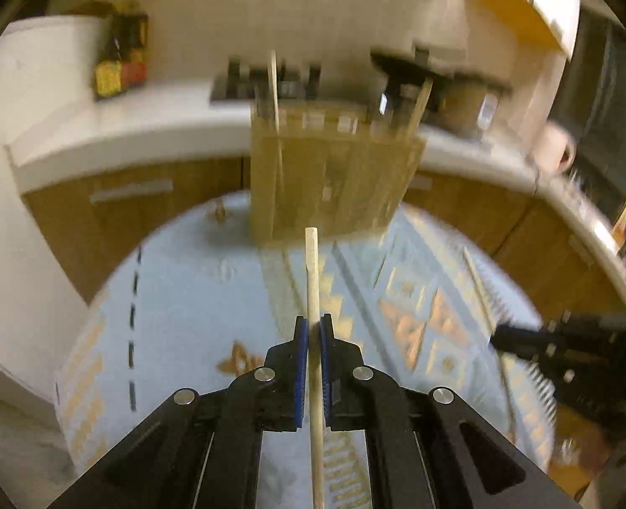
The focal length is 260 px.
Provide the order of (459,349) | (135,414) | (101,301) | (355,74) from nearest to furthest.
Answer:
1. (135,414)
2. (101,301)
3. (459,349)
4. (355,74)

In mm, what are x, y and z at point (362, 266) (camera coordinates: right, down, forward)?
(58, 14, 299)

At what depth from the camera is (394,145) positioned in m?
0.240

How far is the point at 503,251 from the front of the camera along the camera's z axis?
76.0cm

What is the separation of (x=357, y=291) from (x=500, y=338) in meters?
0.157

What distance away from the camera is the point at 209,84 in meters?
0.485

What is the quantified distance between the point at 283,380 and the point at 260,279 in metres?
0.191

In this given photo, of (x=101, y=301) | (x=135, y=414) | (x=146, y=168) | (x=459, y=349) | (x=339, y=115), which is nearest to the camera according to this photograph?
(x=135, y=414)

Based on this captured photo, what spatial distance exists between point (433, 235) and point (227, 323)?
1.043 feet

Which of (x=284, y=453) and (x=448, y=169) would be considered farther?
(x=448, y=169)

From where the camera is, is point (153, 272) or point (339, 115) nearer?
point (153, 272)

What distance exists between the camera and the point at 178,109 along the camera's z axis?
304 millimetres

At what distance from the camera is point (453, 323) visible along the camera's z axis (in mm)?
262

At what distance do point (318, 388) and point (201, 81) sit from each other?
0.735m

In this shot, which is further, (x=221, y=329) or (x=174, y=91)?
(x=174, y=91)

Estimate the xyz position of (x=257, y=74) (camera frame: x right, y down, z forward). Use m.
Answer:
(-0.128, -0.416, 0.479)

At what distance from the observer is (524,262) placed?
78.7 centimetres

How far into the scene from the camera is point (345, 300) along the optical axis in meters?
0.261

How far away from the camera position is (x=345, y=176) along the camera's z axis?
0.252 meters

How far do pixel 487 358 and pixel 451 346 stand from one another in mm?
58

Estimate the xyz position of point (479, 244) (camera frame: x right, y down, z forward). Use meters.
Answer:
(0.581, -0.040, 0.769)

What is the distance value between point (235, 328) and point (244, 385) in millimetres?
157

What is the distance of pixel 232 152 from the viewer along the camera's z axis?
1.065 ft
